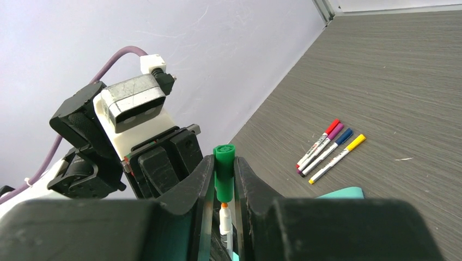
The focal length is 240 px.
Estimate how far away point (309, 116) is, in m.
0.587
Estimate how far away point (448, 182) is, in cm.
33.8
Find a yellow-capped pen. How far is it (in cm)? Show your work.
Pixel: (360, 138)
Edges: (309, 183), (364, 135)
Size in the image = sqrt((364 - 309)^2 + (183 - 135)^2) = 73 px
True size ≈ 14.0 cm
Depth = focal length * true size / size in the image = 240 * 14.0 / 73 = 46.0 cm
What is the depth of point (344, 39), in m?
0.650
